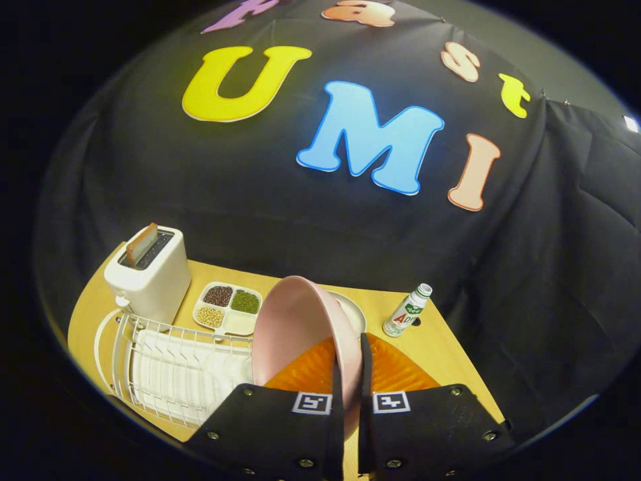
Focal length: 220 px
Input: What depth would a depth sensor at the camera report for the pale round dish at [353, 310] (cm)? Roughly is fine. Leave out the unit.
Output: 58
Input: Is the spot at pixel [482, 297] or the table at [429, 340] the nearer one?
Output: table at [429, 340]
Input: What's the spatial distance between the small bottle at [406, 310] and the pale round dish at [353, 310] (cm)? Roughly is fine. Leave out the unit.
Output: 16
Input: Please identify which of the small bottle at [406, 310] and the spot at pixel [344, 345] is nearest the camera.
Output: spot at pixel [344, 345]
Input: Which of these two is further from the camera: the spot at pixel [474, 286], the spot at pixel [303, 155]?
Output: spot at pixel [474, 286]
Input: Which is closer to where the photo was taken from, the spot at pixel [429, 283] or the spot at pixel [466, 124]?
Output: spot at pixel [466, 124]
